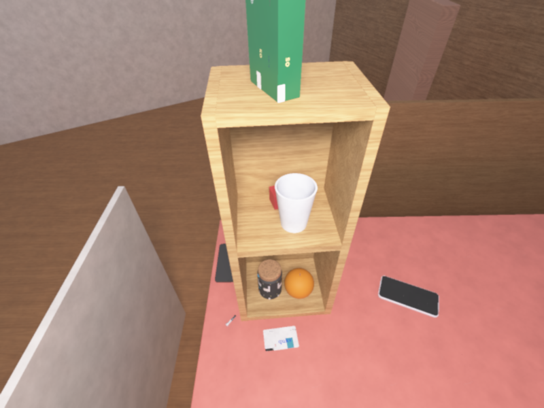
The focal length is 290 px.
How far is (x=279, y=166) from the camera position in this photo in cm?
64.7

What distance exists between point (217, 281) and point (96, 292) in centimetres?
32.6

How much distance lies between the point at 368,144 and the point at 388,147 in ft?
2.70

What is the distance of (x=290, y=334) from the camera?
0.75 meters

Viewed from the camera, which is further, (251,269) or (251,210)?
(251,269)

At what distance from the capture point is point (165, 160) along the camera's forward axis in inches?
103.63

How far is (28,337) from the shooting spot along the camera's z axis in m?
1.50

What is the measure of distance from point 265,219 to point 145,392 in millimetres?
920

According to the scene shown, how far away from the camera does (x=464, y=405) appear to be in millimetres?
639

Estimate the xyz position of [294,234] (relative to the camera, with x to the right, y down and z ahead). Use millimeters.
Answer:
(46, 64, 598)

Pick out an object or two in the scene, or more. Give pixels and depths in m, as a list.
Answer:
- phone (409, 296): 0.819 m
- card (280, 338): 0.745 m
- jar (269, 279): 0.733 m
- cup (292, 208): 0.540 m

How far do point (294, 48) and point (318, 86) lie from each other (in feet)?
0.29

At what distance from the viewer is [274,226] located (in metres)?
0.62

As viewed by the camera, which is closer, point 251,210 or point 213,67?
point 213,67

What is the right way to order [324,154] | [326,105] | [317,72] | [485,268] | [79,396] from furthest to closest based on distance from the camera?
[485,268] → [79,396] → [324,154] → [317,72] → [326,105]

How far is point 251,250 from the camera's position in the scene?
1.873 feet

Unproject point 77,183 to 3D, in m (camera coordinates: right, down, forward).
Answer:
(-1.622, -0.173, 2.408)

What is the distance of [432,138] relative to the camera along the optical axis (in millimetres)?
1131
